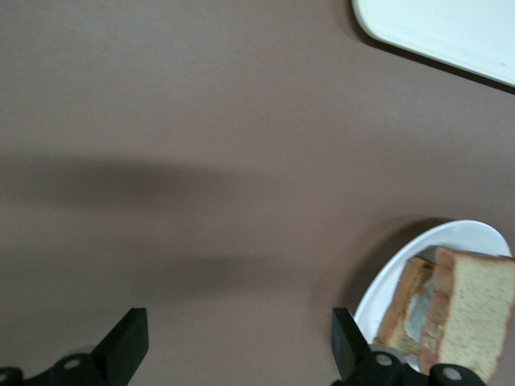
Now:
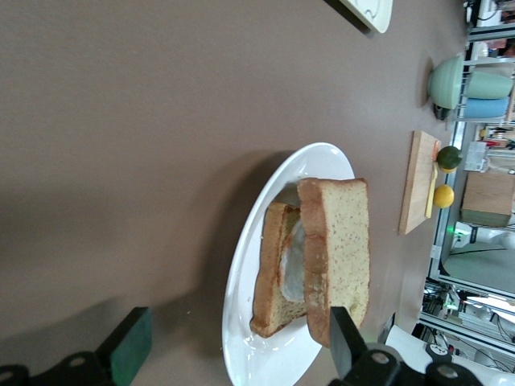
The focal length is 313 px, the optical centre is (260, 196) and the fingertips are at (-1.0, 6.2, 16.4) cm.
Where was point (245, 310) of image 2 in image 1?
[371, 328]
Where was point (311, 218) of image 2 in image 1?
[441, 279]
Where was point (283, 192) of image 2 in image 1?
[426, 251]
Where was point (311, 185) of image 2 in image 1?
[447, 254]
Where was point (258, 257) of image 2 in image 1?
[392, 293]
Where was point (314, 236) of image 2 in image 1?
[440, 294]
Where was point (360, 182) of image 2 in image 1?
[511, 261]
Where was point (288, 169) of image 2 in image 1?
[432, 235]
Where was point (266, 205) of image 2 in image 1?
[408, 257]
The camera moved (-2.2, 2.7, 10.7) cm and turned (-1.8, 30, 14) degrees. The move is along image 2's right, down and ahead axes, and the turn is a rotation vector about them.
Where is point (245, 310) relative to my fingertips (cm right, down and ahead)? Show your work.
Match in image 1: (371, 328)
Lens distortion: small, but the point shifts too little to triangulate reliably
Depth: about 24.9 cm
Right of the camera = (x - centre x) * depth / focal length = (245 - 260) * 24.9 / 313 = -1.2 cm
Down from the camera = (y - centre y) * depth / focal length = (310 - 196) * 24.9 / 313 = 9.1 cm
Offset = (right, down, depth) - fingertips = (-1.2, 9.1, 24.9) - (-1.0, 6.2, 16.4) = (-0.2, 2.9, 8.5) cm
Between the fingers? no
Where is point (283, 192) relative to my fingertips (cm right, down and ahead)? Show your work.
Match in image 1: (426, 251)
Lens distortion: small, but the point shifts too little to triangulate reliably
Depth: about 24.9 cm
Right of the camera = (x - centre x) * depth / focal length = (283 - 260) * 24.9 / 313 = 1.8 cm
Down from the camera = (y - centre y) * depth / focal length = (192 - 196) * 24.9 / 313 = -0.3 cm
Offset = (right, down, depth) - fingertips = (1.8, -0.3, 24.9) - (-1.0, 6.2, 16.4) = (2.8, -6.5, 8.5) cm
Between the fingers? no
